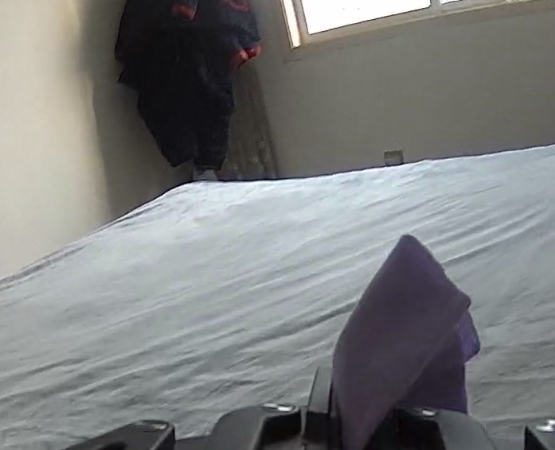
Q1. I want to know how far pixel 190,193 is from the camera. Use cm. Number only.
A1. 198

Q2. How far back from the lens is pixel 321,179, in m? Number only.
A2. 1.72

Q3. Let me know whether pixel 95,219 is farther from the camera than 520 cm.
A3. nope

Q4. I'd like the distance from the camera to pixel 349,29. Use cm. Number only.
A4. 267

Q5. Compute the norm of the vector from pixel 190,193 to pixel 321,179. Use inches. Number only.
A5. 19

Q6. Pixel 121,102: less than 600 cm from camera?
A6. yep

